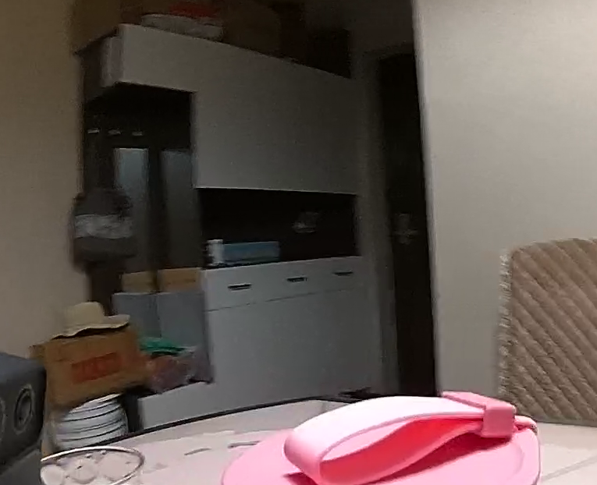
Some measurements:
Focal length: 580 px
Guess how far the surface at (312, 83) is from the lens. The range from the camera to the surface at (312, 83) is 307.7 cm.
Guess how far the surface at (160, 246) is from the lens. The range from the camera to the surface at (160, 246) is 266.5 cm.
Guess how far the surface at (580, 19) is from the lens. The range from the camera to the surface at (580, 19) is 125.5 cm.
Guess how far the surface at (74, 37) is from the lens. The range from the camera to the surface at (74, 37) is 241.0 cm.
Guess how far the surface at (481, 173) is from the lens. The range from the camera to the surface at (481, 173) is 144.0 cm.
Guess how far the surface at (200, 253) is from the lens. The range from the camera to the surface at (200, 253) is 251.4 cm.
